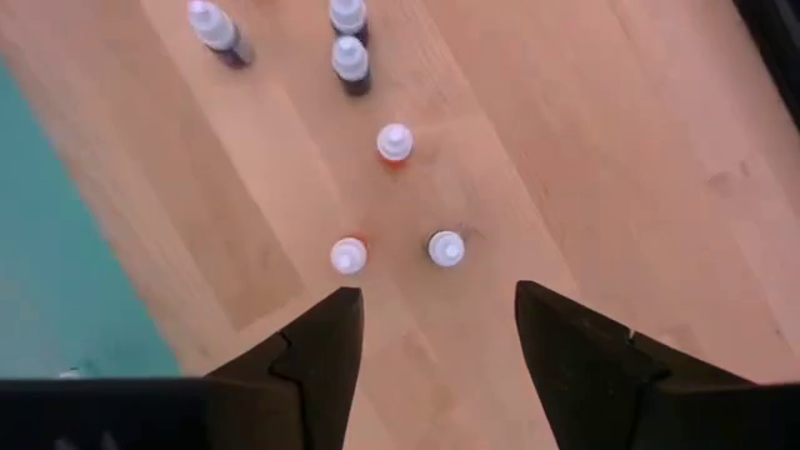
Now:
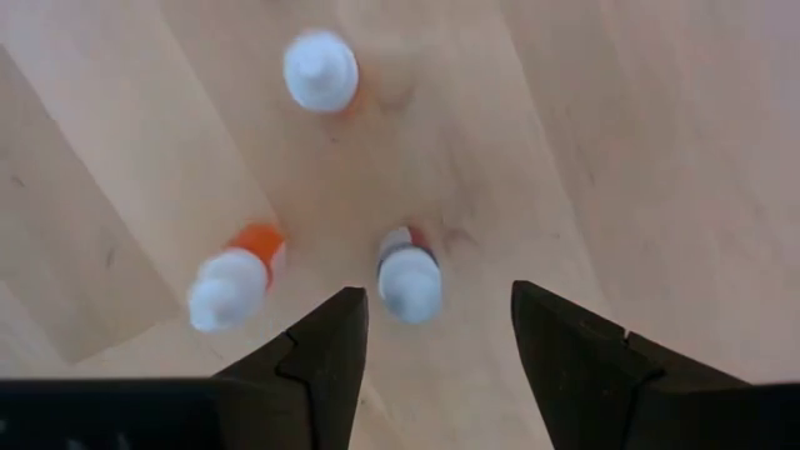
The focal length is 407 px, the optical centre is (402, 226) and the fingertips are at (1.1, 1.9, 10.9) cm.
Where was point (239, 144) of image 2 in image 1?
[341, 186]
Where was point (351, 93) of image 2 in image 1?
[411, 150]
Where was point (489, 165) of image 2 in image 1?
[486, 190]
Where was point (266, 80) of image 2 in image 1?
[357, 151]
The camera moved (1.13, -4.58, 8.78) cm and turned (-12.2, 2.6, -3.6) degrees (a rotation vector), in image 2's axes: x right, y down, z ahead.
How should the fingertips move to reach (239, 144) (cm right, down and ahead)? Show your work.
Match in image 1: (341, 186)
Lens distortion: small
Corrected for the turn = (341, 186) rotated by (12.2, -2.6, 3.6) degrees = (324, 90)
Parallax in x = 324 − 239 = 85 px
Pixels from centre = 324 − 402 = -78 px
Depth = (focal length × move right − pixels from centre × move ahead) ÷ parallax = (407 × 1.13 − (-78) × 8.78) ÷ 85 = (459.91 − (-684.84)) ÷ 85 = 1144.75 ÷ 85 = 13.5 cm
Right of the camera = (x − centre x) × depth ÷ focal length = (239 − 402) × 13.5 ÷ 407 = -5.4 cm
Down from the camera = (y − centre y) × depth ÷ focal length = (144 − 226) × 13.5 ÷ 407 = -2.7 cm
From the fingertips = (right, down, depth) − fingertips = (-5.4, -2.7, 13.5) − (1.1, 1.9, 10.9) = (-6.5, -4.6, 2.6) cm
Would closing now pinch that exact spot? no
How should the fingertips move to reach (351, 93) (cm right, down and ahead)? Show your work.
Match in image 1: (411, 150)
Lens distortion: small
Corrected for the turn = (411, 150) rotated by (12.2, -2.6, 3.6) degrees = (400, 55)
Parallax in x = 400 − 351 = 49 px
Pixels from centre = 400 − 402 = -2 px
Depth = (focal length × move right − pixels from centre × move ahead) ÷ parallax = (407 × 1.13 − (-2) × 8.78) ÷ 49 = (459.91 − (-17.56)) ÷ 49 = 477.47 ÷ 49 = 9.7 cm
Right of the camera = (x − centre x) × depth ÷ focal length = (351 − 402) × 9.7 ÷ 407 = -1.2 cm
Down from the camera = (y − centre y) × depth ÷ focal length = (93 − 226) × 9.7 ÷ 407 = -3.2 cm
From the fingertips = (right, down, depth) − fingertips = (-1.2, -3.2, 9.7) − (1.1, 1.9, 10.9) = (-2.3, -5.1, -1.2) cm
Would closing now pinch that exact spot? no
